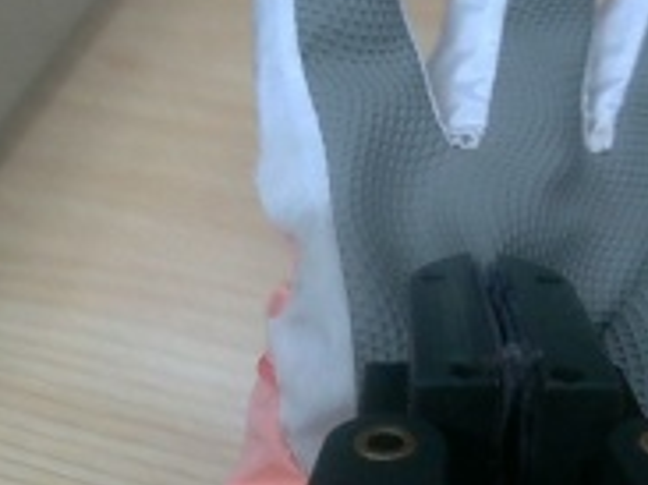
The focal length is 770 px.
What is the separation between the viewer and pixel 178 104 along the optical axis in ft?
1.026

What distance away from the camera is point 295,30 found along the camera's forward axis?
0.438ft

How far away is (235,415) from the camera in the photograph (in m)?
0.223

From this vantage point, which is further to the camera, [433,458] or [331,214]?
[331,214]

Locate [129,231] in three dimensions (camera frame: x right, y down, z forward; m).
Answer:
(-0.066, -0.003, 0.277)

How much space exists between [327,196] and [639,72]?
6.8 cm

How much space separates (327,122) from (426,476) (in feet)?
0.245

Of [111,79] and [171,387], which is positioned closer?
[171,387]

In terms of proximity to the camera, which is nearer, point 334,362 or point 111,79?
point 334,362

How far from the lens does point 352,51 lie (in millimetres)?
137

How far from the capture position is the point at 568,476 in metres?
0.076

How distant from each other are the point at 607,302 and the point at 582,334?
0.149ft

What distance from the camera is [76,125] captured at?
1.041 feet

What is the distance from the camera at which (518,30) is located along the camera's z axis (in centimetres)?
15.0

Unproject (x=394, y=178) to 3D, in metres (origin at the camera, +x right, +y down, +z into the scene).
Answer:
(0.012, -0.011, 0.132)

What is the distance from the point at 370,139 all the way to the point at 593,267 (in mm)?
45

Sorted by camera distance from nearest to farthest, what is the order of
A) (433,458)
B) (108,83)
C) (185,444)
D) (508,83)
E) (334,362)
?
(433,458) < (334,362) < (508,83) < (185,444) < (108,83)

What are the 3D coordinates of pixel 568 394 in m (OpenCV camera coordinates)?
(0.025, 0.015, 0.074)

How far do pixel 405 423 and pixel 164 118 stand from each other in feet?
0.830

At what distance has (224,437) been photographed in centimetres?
22.0

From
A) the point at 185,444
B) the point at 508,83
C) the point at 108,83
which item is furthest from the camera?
the point at 108,83

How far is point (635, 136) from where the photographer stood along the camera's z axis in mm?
141

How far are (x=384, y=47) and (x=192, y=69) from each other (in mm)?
199
